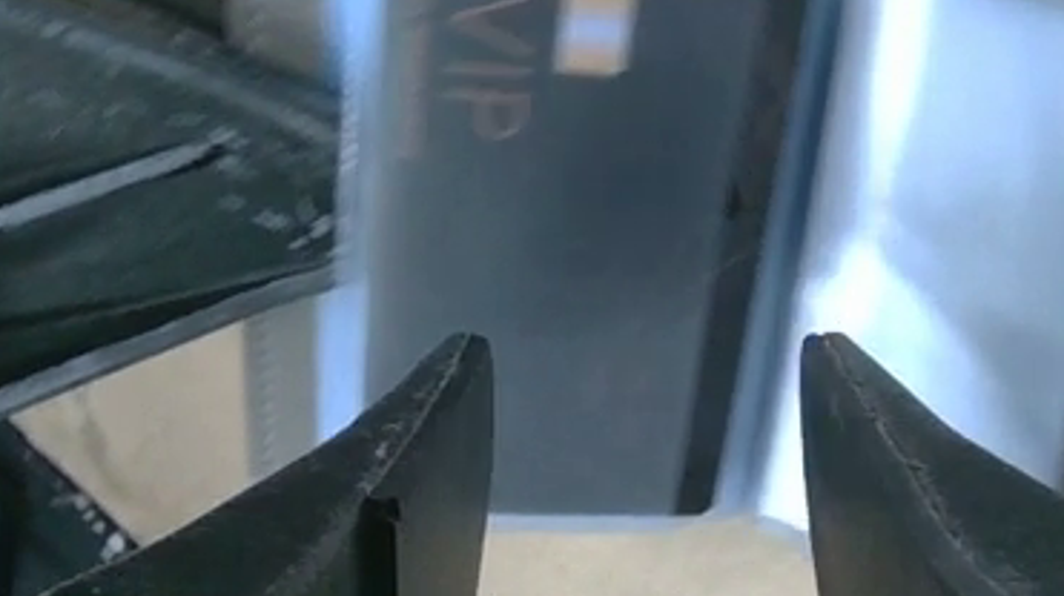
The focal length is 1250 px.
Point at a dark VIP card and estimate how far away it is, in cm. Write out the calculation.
Position in the image: (586, 73)
Edges: (364, 205), (757, 255)
Size in the image = √((757 − 364)² + (255 − 205)²) = 396 px
True size ≈ 5.3 cm
Distance from the camera = focal length × true size ÷ size in the image = 1250 × 5.3 ÷ 396 = 16.7 cm
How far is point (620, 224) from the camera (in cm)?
16.8
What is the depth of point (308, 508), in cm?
9.1
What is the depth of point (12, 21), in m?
0.141
